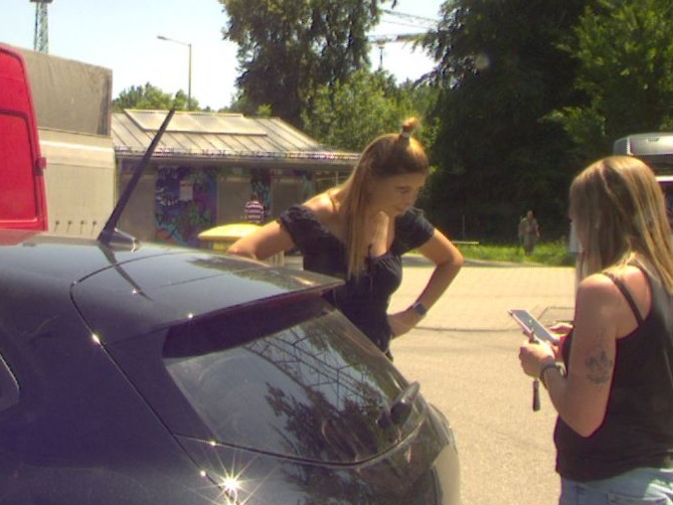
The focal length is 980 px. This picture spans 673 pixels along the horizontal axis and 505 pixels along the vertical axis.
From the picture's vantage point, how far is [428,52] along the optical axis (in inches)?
2163

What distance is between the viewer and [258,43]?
63069mm

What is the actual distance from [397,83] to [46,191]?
6411cm

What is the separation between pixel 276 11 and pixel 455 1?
11066 millimetres

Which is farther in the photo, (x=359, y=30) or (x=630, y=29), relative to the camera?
(x=359, y=30)

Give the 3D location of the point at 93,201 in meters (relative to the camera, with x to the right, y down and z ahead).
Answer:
(-2.28, -0.46, 9.01)

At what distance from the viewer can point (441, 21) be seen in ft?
181

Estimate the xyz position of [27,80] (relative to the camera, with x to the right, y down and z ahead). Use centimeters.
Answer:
(-193, -105, 590)

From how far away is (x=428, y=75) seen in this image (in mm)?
57397

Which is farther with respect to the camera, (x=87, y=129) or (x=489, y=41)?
(x=489, y=41)

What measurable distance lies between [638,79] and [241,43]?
38330 millimetres

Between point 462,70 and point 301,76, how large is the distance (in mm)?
11996

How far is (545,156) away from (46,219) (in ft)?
160

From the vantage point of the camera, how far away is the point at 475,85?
53.6 m

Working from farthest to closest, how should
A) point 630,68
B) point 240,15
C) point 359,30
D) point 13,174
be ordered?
point 359,30, point 240,15, point 630,68, point 13,174

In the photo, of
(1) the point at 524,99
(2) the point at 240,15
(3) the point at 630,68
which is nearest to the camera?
(3) the point at 630,68

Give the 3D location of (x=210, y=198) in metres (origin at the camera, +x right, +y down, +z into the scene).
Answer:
(-3.85, -1.58, 29.65)

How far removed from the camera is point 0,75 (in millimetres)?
5621

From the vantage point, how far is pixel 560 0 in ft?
183

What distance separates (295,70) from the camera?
216 feet

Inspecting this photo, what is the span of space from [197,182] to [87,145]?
2060cm

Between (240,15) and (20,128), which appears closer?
(20,128)

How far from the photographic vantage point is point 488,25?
51011 mm
